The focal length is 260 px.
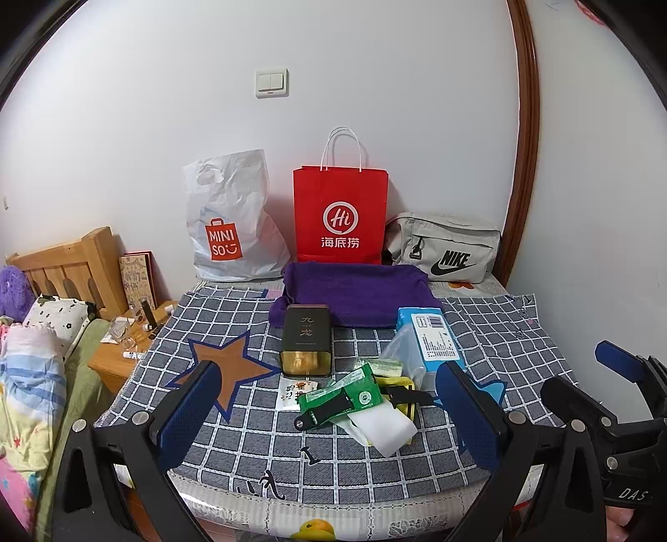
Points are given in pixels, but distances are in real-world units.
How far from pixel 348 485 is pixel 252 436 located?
14.5 cm

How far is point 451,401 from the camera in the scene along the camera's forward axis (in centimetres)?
9.0

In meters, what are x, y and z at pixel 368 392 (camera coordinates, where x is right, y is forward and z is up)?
(0.048, 0.294, -0.126)

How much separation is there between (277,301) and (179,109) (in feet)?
2.138

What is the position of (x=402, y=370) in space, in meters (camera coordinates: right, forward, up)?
(0.107, 0.356, -0.120)

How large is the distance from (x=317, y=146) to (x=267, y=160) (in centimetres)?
14.1

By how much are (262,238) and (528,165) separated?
85.5 cm

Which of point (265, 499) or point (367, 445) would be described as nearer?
point (265, 499)

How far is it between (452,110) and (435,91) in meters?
0.074

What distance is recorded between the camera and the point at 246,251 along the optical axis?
0.565 m

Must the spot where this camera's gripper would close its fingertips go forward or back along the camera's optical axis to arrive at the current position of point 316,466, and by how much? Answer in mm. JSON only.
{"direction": "forward", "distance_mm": 140}

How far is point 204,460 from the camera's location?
25.1 cm

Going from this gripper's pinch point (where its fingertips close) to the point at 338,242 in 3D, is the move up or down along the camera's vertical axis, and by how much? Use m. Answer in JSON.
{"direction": "up", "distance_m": 0.155}

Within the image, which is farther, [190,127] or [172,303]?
[172,303]

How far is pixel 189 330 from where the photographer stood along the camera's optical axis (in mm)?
474

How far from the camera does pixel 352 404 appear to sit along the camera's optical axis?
29.9 centimetres

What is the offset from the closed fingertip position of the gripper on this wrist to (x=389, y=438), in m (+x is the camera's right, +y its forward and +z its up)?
(0.066, 0.108, -0.126)

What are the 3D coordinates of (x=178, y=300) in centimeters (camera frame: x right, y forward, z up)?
(-57.9, 86.0, -4.0)

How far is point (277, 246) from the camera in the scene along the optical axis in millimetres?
626

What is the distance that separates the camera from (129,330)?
2.132 ft

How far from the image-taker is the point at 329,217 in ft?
1.998

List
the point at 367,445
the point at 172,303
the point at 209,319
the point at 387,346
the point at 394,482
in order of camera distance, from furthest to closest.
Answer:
the point at 172,303, the point at 209,319, the point at 387,346, the point at 367,445, the point at 394,482

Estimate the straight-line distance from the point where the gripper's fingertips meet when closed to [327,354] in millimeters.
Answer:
252

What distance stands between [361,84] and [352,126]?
5.23 inches

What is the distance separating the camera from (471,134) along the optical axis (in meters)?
0.584

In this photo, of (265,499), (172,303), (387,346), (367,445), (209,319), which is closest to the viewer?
(265,499)

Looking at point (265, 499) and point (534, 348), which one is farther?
point (534, 348)
